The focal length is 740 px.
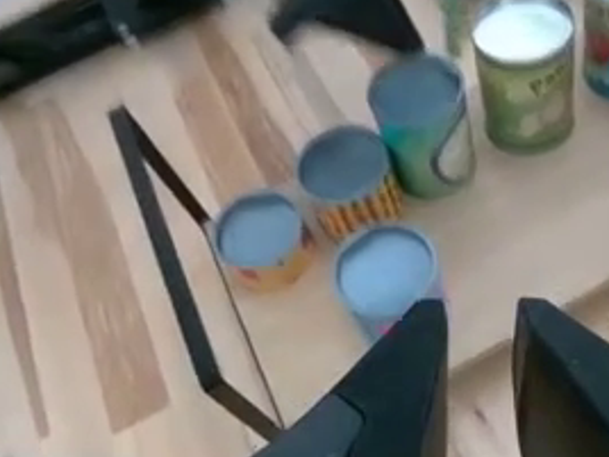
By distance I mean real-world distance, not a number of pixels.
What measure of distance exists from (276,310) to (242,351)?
0.06m

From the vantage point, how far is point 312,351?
49.6cm

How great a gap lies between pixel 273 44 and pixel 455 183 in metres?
0.29

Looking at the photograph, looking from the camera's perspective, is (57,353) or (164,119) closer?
(57,353)

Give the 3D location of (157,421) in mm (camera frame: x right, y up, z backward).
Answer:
(-102, -138, -554)

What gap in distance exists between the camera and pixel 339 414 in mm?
71

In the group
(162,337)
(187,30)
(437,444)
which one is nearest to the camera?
(437,444)

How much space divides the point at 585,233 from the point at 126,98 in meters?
0.47

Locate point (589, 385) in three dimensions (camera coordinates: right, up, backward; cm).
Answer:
(2.9, -1.6, -7.3)

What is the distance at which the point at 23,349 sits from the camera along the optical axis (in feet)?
2.05

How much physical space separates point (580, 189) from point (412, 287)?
0.15m

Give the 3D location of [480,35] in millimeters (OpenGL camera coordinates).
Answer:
(115, 126, -469)

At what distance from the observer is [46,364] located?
610mm

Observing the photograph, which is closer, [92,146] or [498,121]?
[498,121]

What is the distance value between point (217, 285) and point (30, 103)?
0.33 m

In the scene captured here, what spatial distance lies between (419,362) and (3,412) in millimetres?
581

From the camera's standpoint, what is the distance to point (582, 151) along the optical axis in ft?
1.68

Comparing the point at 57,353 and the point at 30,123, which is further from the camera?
the point at 30,123

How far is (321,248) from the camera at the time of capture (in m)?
0.54

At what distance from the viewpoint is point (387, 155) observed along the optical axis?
19.30 inches

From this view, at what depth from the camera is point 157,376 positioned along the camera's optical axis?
0.57 m

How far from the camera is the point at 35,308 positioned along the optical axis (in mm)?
642

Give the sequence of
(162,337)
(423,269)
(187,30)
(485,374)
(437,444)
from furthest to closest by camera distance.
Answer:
(187,30) > (162,337) > (485,374) > (423,269) > (437,444)
